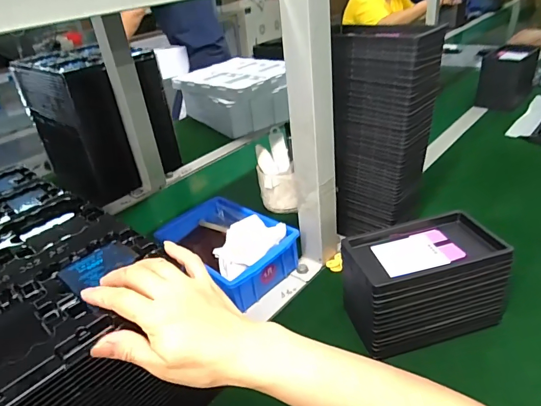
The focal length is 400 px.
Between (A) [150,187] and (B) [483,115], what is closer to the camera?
(A) [150,187]

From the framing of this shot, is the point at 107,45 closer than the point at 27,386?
No

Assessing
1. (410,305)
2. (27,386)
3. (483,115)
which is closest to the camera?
(27,386)

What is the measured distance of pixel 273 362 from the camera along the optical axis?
12.20 inches

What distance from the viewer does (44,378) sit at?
29.4cm

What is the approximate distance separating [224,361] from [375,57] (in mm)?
398

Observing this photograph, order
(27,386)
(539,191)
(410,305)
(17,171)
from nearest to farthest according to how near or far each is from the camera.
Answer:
(27,386) → (410,305) → (539,191) → (17,171)

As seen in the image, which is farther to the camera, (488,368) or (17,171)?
(17,171)

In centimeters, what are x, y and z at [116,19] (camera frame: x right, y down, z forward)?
(-28.2, -33.7, 72.3)

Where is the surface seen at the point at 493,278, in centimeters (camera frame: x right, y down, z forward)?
(24.5, 8.3, 43.4)

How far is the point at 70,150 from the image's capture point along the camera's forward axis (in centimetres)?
87.0

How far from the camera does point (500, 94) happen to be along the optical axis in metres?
1.072

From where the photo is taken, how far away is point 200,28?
69.41 inches

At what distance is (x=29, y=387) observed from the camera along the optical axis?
287 mm

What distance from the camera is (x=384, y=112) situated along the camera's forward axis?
0.519 m

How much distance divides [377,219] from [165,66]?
4.581 feet

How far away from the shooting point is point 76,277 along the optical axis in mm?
387

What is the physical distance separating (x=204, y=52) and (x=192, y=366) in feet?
5.757

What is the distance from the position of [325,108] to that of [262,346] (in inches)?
12.34

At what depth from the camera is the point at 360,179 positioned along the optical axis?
1.915 feet

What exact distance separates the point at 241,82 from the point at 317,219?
2.313 feet

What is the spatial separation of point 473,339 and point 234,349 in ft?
1.063

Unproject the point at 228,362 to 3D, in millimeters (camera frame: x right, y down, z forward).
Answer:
(-32, 123, 304)
